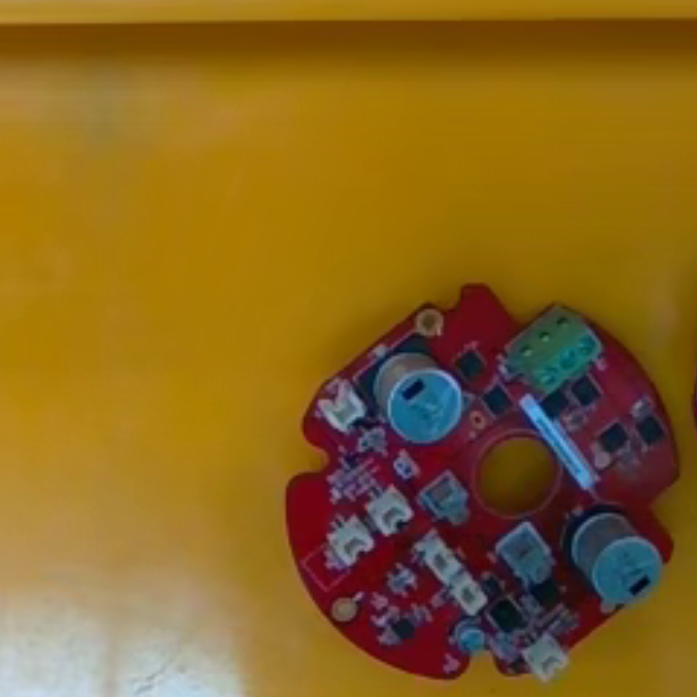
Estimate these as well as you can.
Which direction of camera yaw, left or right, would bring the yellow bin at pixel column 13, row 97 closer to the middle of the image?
left

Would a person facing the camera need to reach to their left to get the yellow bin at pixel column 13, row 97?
no

